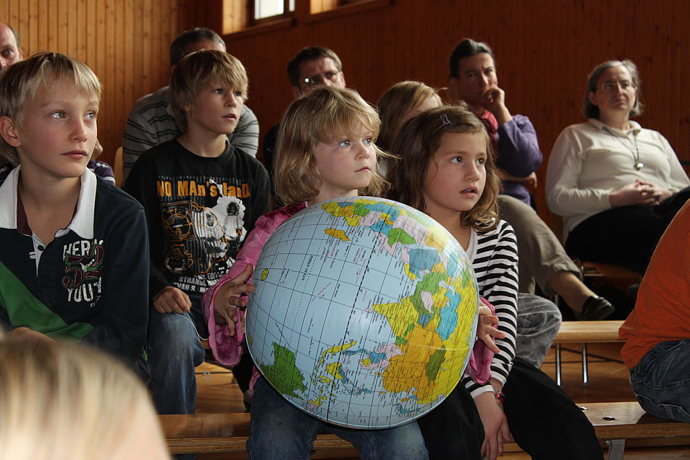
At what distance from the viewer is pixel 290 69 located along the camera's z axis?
14.0 feet

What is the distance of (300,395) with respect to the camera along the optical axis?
144 cm

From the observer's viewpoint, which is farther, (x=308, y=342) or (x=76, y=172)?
(x=76, y=172)

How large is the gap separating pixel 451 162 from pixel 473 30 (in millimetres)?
5343

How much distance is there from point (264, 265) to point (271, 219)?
0.52 metres

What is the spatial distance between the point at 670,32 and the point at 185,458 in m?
5.25

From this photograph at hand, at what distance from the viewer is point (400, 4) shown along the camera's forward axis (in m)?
7.89

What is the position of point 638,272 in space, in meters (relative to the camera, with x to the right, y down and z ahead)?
(1.61, 0.23, 3.98)

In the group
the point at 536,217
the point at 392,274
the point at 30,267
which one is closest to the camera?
the point at 392,274

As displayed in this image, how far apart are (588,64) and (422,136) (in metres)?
4.60

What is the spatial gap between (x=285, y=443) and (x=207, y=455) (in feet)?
3.67

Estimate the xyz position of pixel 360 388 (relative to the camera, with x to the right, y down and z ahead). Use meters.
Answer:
(0.03, 0.30, 1.38)

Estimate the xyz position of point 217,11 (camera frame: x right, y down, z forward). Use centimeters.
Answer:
(-179, -307, 1018)

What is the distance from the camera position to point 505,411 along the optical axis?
78.6 inches

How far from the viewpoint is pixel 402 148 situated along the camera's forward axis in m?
2.34

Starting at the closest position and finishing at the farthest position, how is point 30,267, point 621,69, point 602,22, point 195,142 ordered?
point 30,267 → point 195,142 → point 621,69 → point 602,22

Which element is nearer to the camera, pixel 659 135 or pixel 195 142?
pixel 195 142

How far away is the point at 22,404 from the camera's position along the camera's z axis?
51 cm

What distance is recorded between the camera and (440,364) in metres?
1.42

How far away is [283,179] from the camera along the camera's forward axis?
6.63 feet

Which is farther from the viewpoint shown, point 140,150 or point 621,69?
point 621,69

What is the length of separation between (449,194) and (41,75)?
1222 mm

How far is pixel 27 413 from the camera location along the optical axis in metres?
0.51
